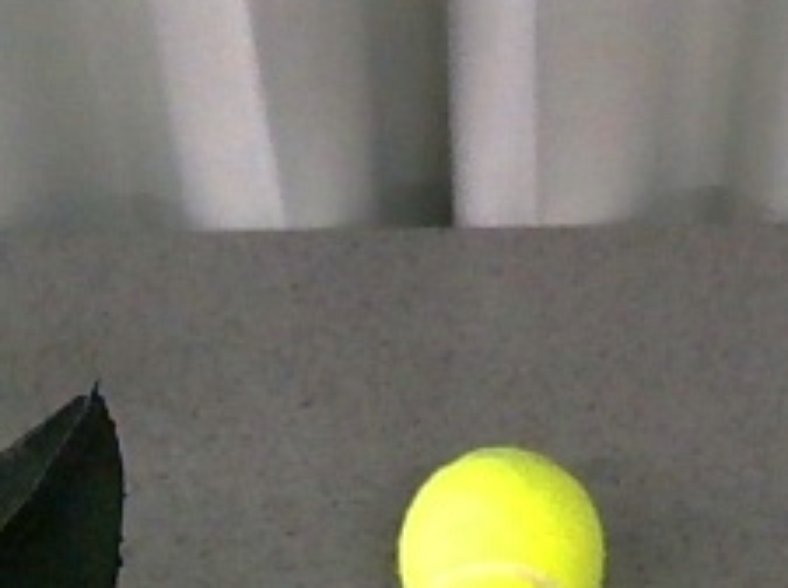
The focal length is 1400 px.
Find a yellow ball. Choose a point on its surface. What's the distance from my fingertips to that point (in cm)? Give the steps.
Where the fingertips would meet: pixel (671, 445), depth: about 10.0 cm
Yellow ball: pixel (502, 551), depth: about 42.4 cm
Forward = object depth - fingertip depth = 42.4 - 10.0 = 32.4 cm
Right of the fingertips: about -2.6 cm
Down from the fingertips: about 10.5 cm
Distance = sqrt(forward^2 + right^2 + down^2) = sqrt(32.4^2 + (-2.6)^2 + 10.5^2) = 34.2 cm
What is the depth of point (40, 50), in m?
0.602
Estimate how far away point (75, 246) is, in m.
0.620
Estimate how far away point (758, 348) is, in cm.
57.8
